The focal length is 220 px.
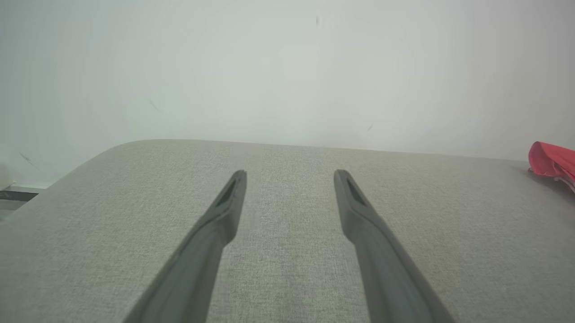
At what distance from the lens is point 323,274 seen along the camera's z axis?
204mm

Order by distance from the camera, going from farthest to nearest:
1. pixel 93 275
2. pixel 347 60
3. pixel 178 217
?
pixel 347 60 > pixel 178 217 > pixel 93 275

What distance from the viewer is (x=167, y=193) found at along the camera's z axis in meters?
0.289

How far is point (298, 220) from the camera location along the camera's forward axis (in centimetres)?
25.8

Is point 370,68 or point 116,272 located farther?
point 370,68

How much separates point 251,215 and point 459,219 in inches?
10.57

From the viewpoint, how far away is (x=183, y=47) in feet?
1.706

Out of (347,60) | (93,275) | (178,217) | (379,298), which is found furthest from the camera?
(347,60)

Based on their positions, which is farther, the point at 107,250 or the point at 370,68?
the point at 370,68

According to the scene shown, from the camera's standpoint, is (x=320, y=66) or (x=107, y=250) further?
(x=320, y=66)

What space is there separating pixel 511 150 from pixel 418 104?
15.30 inches

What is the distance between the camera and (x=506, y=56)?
0.544m

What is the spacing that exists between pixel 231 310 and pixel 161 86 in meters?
0.587

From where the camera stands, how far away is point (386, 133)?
0.645m

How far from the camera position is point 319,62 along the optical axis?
54.8cm

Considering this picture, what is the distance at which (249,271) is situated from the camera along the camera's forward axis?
202 millimetres

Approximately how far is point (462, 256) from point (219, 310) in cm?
25.0

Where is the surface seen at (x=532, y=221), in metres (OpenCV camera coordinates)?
(0.336, 0.069, 0.285)

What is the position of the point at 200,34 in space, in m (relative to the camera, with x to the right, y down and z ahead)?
(-0.211, -0.327, 0.508)

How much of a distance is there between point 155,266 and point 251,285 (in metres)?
0.093

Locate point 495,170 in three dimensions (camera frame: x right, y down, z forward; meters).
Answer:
(0.405, -0.001, 0.416)

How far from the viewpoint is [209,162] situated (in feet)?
1.194

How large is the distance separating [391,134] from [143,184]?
24.69 inches
